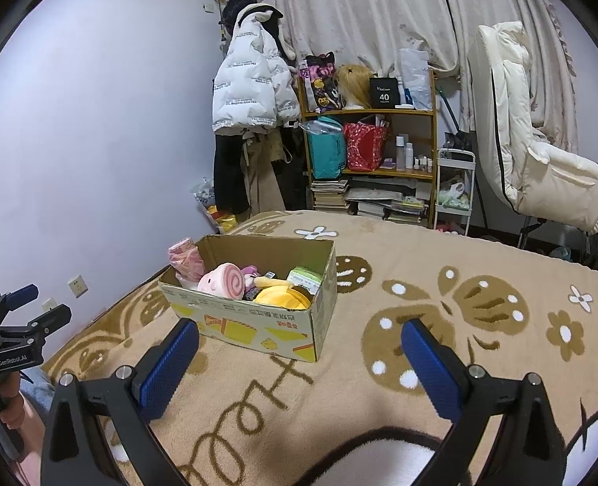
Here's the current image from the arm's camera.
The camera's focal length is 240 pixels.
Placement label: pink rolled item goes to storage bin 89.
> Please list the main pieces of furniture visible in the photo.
Bed, open shelving unit, white trolley, cream padded chair.
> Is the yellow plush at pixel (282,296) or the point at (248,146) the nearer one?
From the camera's viewpoint, the closer of the yellow plush at pixel (282,296) and the point at (248,146) is the yellow plush at pixel (282,296).
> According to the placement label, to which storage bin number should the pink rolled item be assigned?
The pink rolled item should be assigned to storage bin 89.
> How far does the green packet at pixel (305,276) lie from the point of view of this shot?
The scene depth at the green packet at pixel (305,276) is 0.326 m.
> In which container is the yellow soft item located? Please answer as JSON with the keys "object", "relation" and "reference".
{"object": "yellow soft item", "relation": "in", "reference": "cardboard box"}
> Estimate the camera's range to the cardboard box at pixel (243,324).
Along the camera's viewing axis, the cardboard box at pixel (243,324) is 0.294 m out.
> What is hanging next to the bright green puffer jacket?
The puffer jacket is white, not green; dark clothing hangs beside it.
